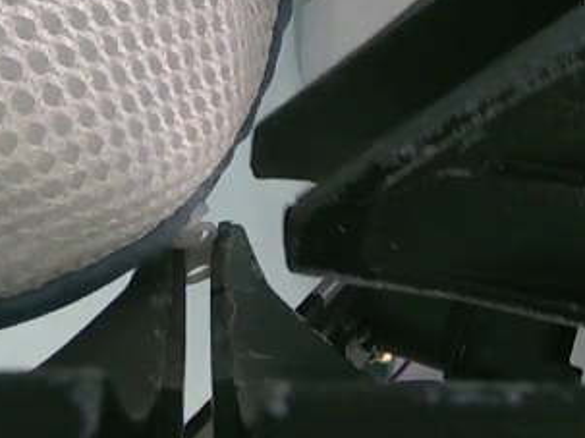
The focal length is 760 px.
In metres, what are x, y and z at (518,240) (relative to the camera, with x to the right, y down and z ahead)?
(0.036, 0.003, 0.128)

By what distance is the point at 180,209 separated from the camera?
123 millimetres

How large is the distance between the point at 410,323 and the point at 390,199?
423 millimetres

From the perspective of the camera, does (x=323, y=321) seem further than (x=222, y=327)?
Yes

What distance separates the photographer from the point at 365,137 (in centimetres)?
18.0

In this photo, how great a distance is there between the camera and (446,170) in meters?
0.123

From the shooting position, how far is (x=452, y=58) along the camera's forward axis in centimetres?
18.1

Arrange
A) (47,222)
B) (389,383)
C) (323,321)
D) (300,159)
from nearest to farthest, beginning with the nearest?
(389,383) < (47,222) < (300,159) < (323,321)

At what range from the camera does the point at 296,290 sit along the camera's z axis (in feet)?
1.541

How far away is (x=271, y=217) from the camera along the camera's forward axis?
42.4cm

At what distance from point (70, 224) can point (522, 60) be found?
0.074m

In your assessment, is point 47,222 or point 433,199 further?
point 433,199

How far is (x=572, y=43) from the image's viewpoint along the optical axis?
11.9 cm

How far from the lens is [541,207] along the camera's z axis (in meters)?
0.126

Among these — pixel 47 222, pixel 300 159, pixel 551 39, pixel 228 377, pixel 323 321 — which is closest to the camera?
pixel 228 377

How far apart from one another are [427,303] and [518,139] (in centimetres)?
41.8

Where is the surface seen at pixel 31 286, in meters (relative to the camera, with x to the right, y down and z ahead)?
(-0.037, 0.010, 0.107)

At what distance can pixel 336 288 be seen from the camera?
1.688 ft

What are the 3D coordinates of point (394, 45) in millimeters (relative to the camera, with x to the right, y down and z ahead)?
(23, -41, 178)

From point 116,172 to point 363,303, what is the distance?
1.442 feet

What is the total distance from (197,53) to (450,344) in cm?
43.8

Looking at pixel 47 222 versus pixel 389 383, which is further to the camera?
pixel 47 222

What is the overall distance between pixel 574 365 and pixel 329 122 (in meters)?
0.363
